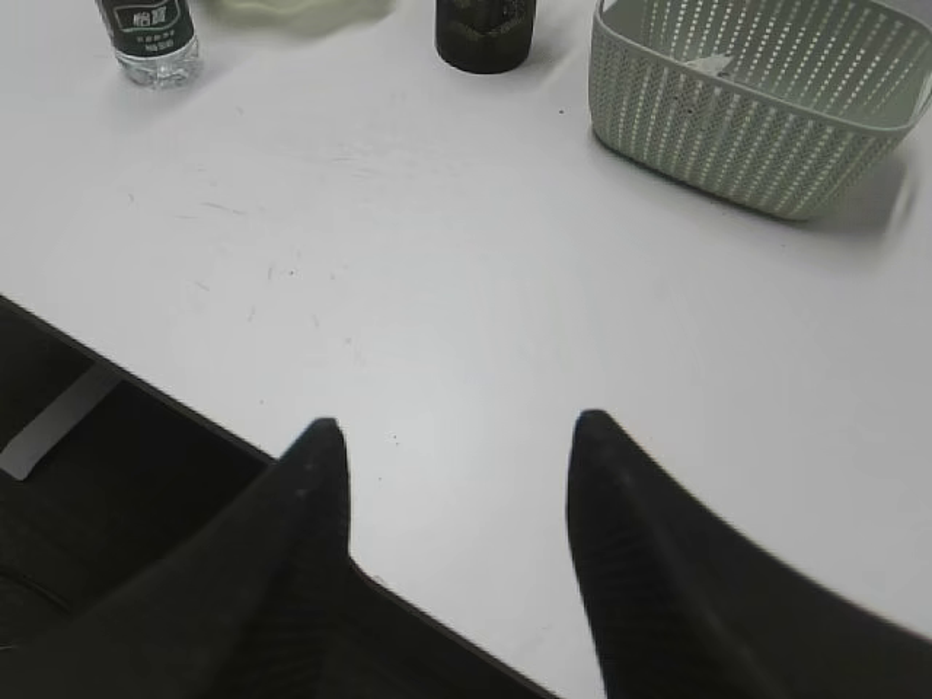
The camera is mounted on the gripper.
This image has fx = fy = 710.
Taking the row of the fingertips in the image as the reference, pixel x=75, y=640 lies below it.
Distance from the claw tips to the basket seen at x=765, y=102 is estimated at 36.2 centimeters.
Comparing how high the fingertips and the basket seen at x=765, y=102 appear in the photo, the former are lower.
